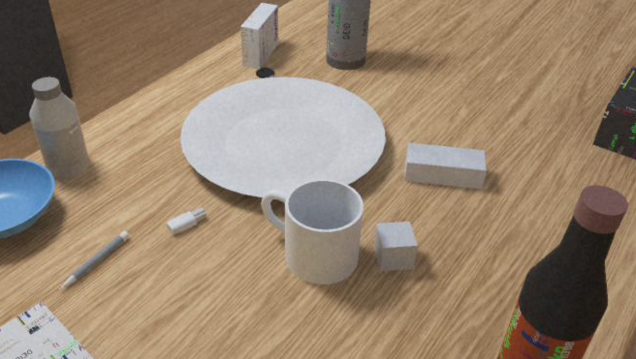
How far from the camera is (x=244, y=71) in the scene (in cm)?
100.0

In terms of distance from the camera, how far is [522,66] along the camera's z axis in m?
1.032

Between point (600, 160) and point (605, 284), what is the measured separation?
0.416m

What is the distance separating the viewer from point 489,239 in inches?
29.00

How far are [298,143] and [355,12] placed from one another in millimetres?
232

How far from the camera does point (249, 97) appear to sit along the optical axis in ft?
3.017

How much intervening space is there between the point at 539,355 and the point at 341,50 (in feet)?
1.955

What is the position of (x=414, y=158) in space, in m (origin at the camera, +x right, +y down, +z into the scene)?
(0.117, -0.026, 0.796)

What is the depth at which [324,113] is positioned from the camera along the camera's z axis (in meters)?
0.906

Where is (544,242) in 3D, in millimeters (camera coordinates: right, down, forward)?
(252, 70, 736)

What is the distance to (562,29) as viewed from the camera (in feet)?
3.709

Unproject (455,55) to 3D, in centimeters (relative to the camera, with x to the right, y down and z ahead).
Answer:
(22.1, -20.0, 105.2)

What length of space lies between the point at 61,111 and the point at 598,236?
0.584m

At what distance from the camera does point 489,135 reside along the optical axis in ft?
2.911

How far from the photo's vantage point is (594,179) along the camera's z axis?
2.700 ft

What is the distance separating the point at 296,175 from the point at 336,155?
6.7 centimetres

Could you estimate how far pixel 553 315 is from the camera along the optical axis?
0.484 meters

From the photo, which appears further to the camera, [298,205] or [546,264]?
[298,205]

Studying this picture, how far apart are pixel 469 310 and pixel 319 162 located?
272 mm
